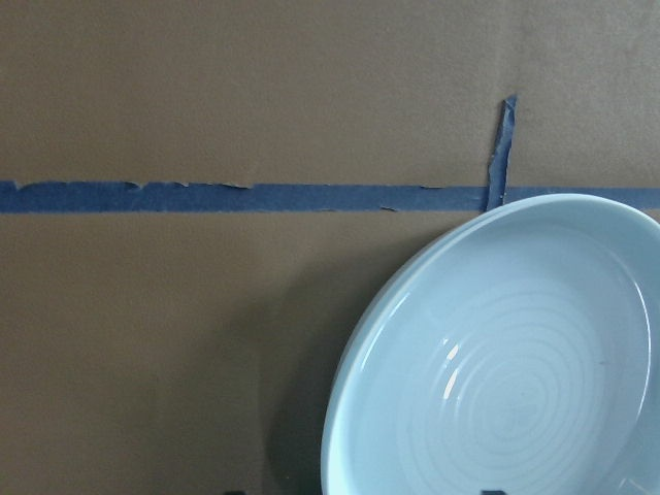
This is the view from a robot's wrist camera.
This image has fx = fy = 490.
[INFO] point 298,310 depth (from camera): 18.8cm
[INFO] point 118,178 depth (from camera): 16.0cm
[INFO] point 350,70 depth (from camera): 17.8cm
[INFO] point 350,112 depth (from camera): 18.1cm
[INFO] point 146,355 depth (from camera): 17.3cm
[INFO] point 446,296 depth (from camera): 19.3cm
